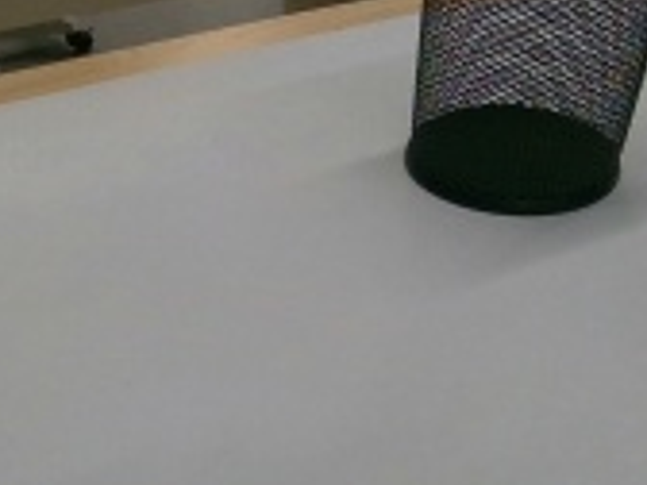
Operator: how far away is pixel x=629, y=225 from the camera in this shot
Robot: 0.314m
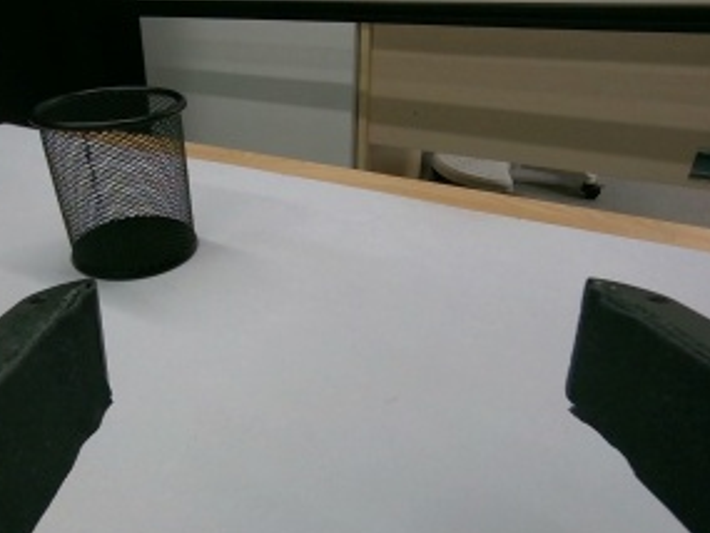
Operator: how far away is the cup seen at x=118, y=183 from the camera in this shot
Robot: 0.291m
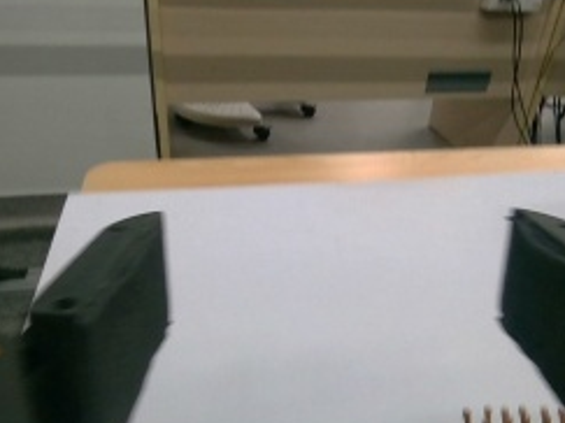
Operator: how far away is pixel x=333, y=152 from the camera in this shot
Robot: 1.938m
